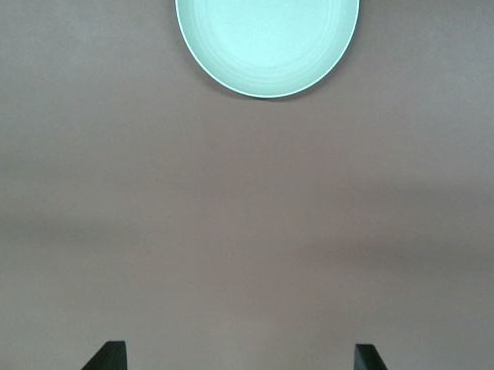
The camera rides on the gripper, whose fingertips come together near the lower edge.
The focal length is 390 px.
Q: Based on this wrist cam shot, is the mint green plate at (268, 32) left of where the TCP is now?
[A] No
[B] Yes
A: A
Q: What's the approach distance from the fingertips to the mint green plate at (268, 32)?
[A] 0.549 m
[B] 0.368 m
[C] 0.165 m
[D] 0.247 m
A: B
